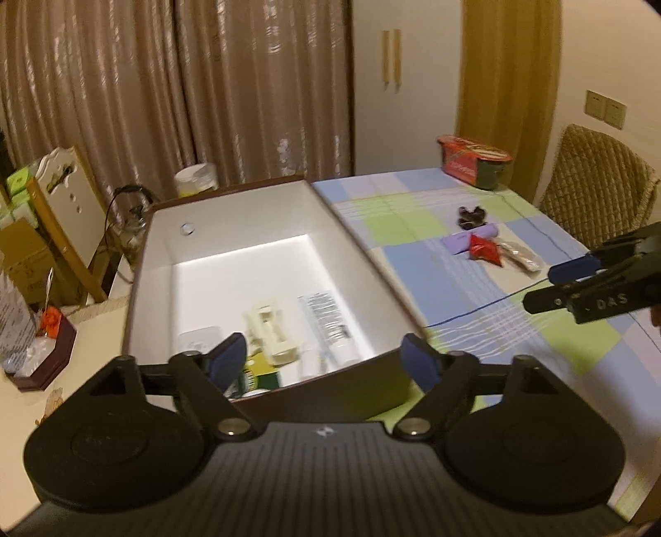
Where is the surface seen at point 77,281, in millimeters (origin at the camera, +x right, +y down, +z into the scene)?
(-833, 62, 789)

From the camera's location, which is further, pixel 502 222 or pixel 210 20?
pixel 210 20

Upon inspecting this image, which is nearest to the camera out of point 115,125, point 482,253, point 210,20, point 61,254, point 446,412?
point 446,412

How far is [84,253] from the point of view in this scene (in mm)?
803

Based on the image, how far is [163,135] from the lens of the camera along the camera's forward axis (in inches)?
49.24

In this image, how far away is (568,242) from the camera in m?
0.50

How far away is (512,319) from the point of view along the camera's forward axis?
1.202 ft

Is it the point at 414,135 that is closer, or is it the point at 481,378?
the point at 481,378

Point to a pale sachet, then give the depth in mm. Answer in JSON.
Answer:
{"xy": [521, 256], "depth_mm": 440}

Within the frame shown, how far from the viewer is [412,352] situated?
11.7 cm

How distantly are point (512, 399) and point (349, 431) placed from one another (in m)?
0.04

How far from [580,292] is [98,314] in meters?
1.05

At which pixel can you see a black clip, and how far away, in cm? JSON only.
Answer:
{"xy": [471, 216], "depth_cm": 52.3}

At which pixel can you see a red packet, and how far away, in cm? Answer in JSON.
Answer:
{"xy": [486, 250], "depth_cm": 45.8}

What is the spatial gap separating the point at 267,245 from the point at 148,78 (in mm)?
1228

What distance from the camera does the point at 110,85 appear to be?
982mm

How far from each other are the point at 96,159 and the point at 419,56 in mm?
1490

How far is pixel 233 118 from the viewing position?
1329 millimetres

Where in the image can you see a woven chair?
[599, 186]

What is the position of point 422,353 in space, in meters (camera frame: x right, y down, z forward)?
(0.037, 0.034, 0.109)

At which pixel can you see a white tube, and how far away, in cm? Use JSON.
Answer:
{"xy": [329, 322], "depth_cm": 38.0}

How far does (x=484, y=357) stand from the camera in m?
0.33
